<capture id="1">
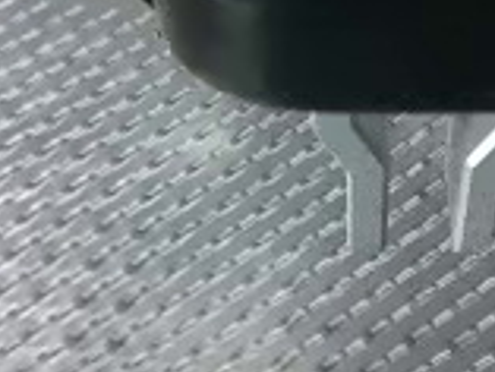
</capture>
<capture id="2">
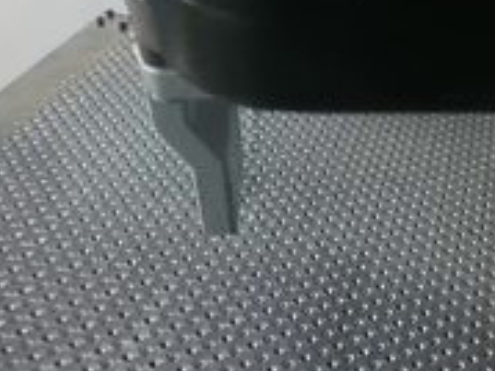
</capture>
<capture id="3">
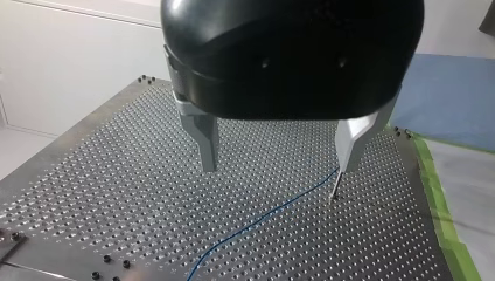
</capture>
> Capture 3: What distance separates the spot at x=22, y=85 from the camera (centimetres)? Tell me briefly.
181.3 centimetres from the camera.
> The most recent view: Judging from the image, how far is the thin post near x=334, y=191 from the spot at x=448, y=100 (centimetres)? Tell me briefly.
They're about 75.3 centimetres apart.
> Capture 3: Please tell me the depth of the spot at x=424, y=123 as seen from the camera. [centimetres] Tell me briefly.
Around 114.3 centimetres.
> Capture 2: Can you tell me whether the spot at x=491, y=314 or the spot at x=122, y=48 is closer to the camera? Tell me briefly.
Pretty sure it's the spot at x=491, y=314.
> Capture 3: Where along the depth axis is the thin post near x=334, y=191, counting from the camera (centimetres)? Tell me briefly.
Roughly 71.3 centimetres.
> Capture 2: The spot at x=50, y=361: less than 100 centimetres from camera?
yes
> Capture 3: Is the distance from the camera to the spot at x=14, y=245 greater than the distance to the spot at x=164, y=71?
no
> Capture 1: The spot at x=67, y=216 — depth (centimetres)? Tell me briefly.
Looks like 49.7 centimetres.
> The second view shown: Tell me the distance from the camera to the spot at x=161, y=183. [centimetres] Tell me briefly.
About 79.1 centimetres.
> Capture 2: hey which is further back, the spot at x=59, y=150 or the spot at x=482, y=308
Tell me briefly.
The spot at x=59, y=150 is the more distant one.
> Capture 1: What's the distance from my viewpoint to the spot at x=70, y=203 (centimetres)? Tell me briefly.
The camera is 50.0 centimetres from the spot at x=70, y=203.
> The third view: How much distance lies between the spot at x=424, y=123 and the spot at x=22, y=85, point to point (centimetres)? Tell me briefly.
roughly 186.2 centimetres
